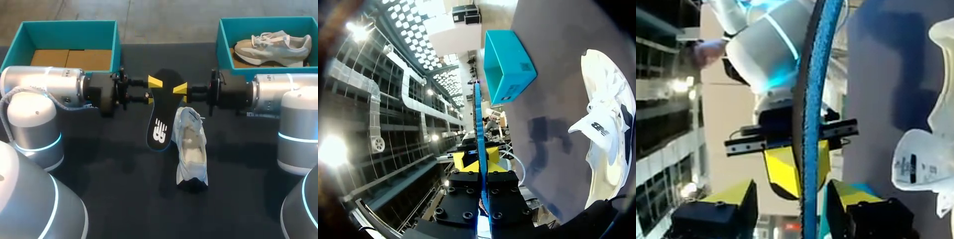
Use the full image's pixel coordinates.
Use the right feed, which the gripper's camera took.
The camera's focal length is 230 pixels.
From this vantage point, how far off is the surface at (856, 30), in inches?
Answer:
Somewhere near 33.7 inches.
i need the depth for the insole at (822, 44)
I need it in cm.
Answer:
It's about 8.1 centimetres away.
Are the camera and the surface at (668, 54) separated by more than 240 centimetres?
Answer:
Yep.
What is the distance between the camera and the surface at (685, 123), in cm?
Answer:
It's roughly 632.4 centimetres from the lens.
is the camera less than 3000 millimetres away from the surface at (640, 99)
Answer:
Nope.
